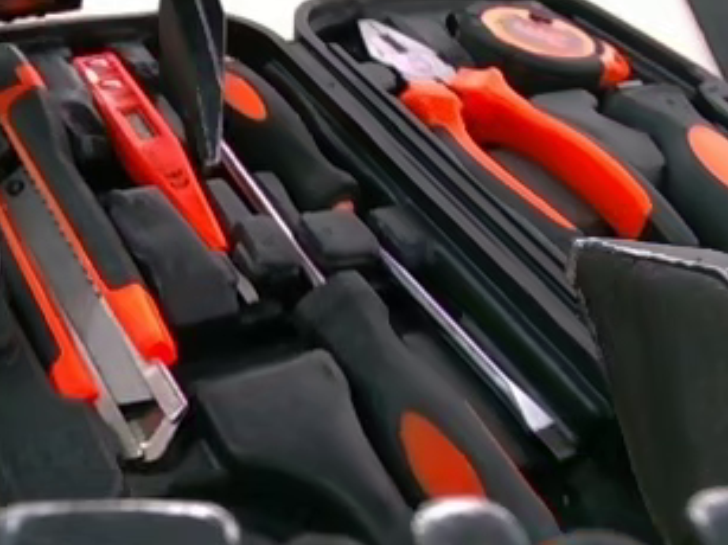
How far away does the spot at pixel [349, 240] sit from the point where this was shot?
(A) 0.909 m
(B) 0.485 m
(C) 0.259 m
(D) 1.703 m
C

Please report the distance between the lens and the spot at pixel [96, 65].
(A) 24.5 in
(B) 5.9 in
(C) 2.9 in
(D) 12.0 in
D

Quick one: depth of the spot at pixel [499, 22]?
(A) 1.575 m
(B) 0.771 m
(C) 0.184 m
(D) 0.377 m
D

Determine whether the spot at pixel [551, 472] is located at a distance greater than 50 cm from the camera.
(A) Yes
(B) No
B

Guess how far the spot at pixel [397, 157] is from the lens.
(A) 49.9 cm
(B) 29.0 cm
B

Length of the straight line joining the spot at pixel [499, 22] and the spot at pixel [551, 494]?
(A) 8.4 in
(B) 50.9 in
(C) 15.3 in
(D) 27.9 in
A

